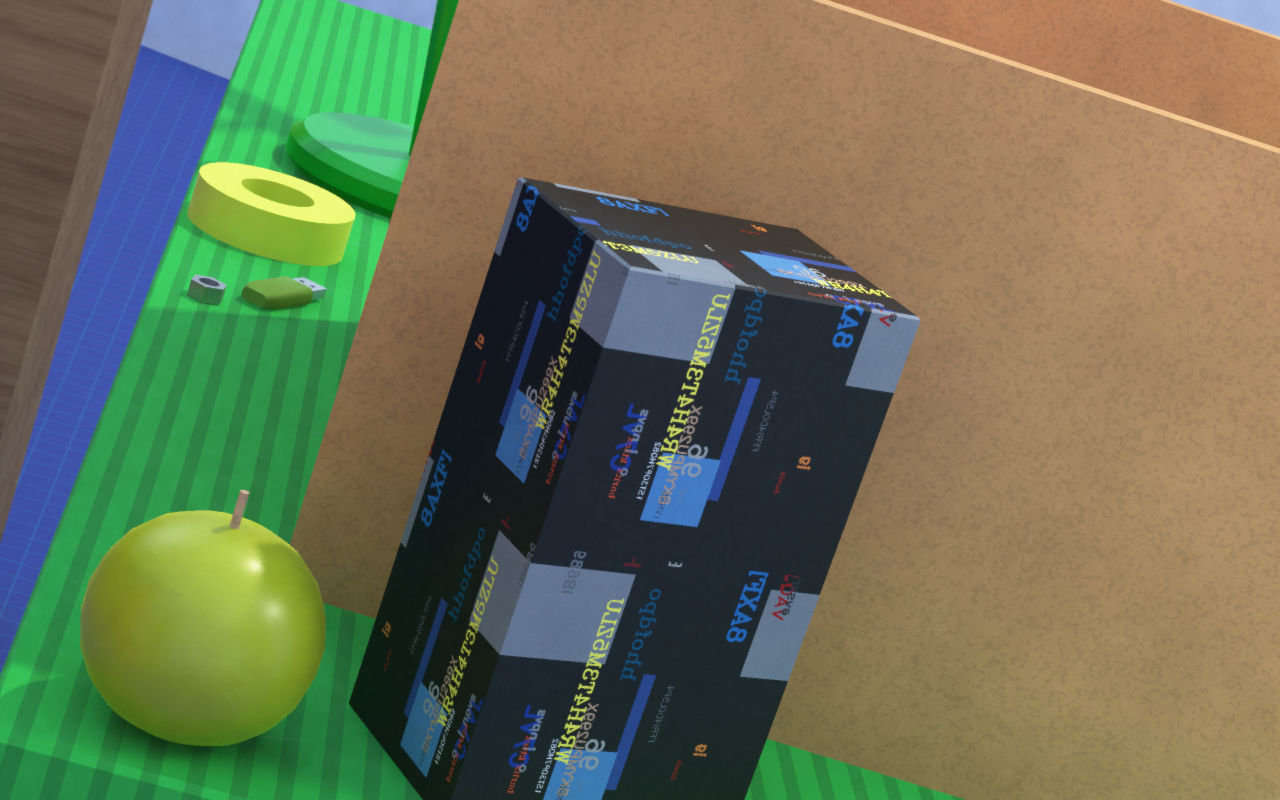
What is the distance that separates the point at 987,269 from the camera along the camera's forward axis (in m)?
0.886

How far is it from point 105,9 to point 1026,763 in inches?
54.32

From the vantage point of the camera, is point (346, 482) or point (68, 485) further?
point (68, 485)

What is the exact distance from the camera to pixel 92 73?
2170 millimetres

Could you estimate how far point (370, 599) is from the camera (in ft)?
3.010

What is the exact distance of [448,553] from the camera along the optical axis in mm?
815

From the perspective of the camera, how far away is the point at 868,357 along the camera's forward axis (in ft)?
2.626

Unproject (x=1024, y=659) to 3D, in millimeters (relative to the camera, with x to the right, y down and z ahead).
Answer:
(117, 79, 921)

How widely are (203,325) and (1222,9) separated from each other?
3.462 m

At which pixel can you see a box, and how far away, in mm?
(627, 504), 784 mm

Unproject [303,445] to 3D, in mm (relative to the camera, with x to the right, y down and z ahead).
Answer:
(-116, 16, 1044)

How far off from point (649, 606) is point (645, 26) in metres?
0.174

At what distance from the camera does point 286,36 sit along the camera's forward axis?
165.6 cm

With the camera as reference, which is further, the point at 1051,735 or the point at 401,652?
the point at 1051,735

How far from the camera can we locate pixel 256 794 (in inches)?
30.81

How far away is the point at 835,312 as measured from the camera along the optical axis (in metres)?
0.789

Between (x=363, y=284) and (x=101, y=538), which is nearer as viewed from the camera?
(x=101, y=538)

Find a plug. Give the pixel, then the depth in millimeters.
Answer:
(282, 292), 1180 millimeters

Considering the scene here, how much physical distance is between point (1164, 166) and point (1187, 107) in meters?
0.299
